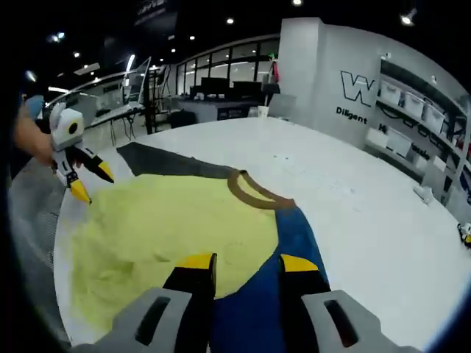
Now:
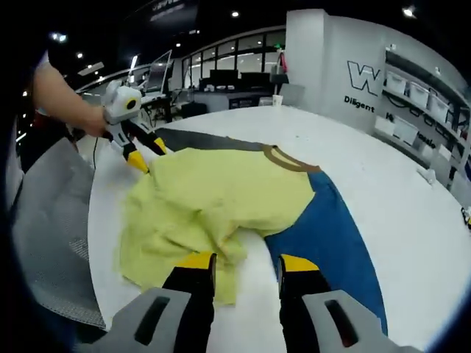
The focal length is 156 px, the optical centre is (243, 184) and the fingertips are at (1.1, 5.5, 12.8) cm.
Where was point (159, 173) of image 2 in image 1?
[105, 208]
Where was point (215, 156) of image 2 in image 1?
[171, 185]
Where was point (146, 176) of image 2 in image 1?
[91, 208]
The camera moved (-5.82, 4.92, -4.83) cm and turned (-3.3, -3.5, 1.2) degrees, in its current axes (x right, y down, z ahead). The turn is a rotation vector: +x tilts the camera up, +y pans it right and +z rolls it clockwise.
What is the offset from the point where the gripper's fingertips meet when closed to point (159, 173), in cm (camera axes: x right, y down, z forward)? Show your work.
Same point in image 1: (105, 208)
Lens distortion: too large to triangulate
Depth by eye ≈ 22.8 cm
Right of the camera ≈ -13.8 cm
Down from the camera ≈ -1.8 cm
From the fingertips = (right, down, depth) − fingertips = (-13.8, -1.8, 22.8) − (1.1, 5.5, 12.8) = (-14.9, -7.3, 10.0) cm
Is that point where the fingertips would close? no
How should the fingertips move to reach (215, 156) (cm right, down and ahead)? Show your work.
Same point in image 1: (171, 185)
Lens distortion: too large to triangulate
Depth by eye ≈ 33.3 cm
Right of the camera ≈ -6.1 cm
Down from the camera ≈ -6.1 cm
From the fingertips = (right, down, depth) − fingertips = (-6.1, -6.1, 33.3) − (1.1, 5.5, 12.8) = (-7.2, -11.6, 20.5) cm
Is that point where the fingertips would close? no
